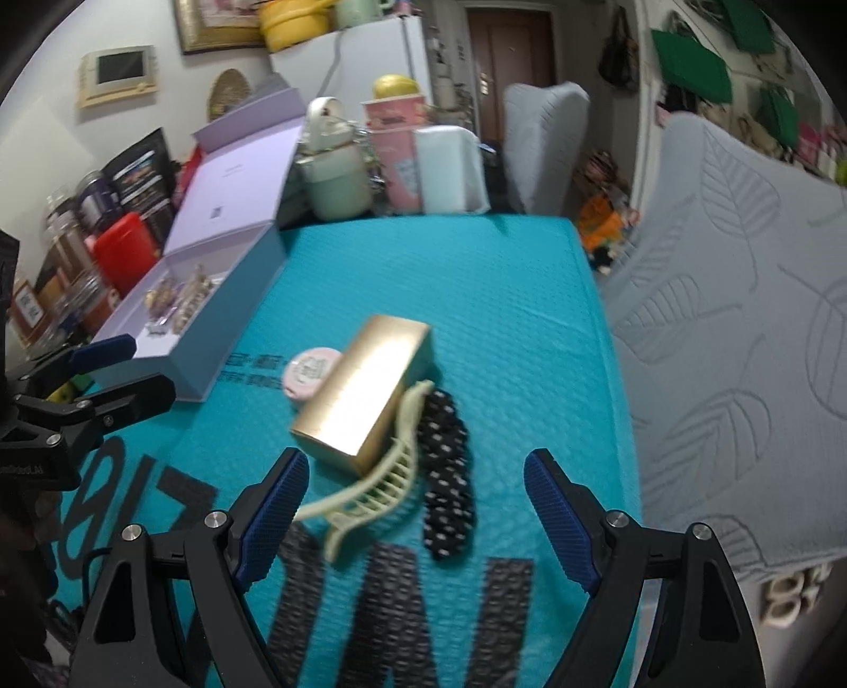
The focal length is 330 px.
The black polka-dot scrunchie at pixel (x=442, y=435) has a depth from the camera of 169 mm.
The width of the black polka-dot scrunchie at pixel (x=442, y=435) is 23 mm.
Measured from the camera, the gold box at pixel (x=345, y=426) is 164 mm away.
